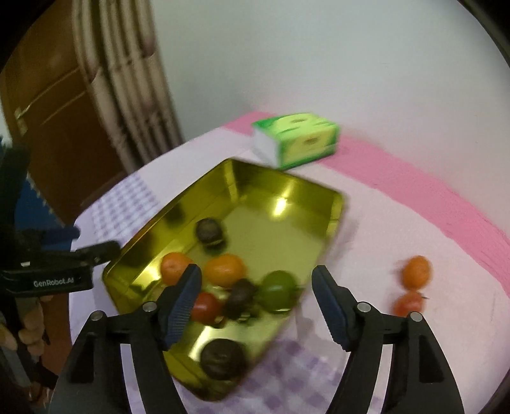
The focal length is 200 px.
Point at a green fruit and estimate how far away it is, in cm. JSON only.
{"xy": [277, 293], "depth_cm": 15.6}
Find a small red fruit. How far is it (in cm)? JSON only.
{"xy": [410, 304], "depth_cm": 13.0}
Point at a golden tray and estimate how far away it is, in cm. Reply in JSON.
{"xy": [287, 180], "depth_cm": 24.3}
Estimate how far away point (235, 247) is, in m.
0.226
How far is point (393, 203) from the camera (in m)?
0.248
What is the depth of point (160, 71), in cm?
75.2
